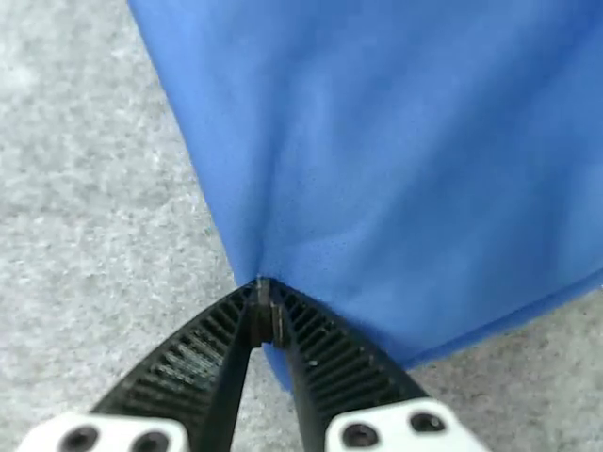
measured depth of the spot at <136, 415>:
7.8 cm.
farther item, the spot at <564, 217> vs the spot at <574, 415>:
The spot at <574, 415>.
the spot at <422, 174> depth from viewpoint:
11.7 cm.
